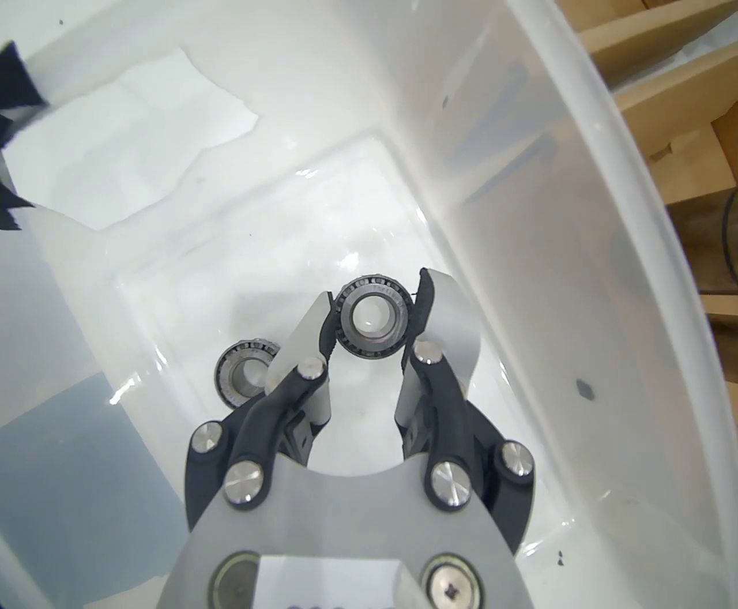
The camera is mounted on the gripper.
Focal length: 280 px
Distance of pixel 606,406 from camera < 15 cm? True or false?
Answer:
True
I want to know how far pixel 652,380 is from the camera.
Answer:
7.3 cm
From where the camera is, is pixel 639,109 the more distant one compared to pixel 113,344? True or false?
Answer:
False
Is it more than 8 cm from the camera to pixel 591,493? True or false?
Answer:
True
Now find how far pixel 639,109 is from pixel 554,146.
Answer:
6.4 cm
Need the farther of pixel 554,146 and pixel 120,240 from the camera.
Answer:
Pixel 120,240
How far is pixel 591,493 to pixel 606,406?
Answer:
8.4 cm
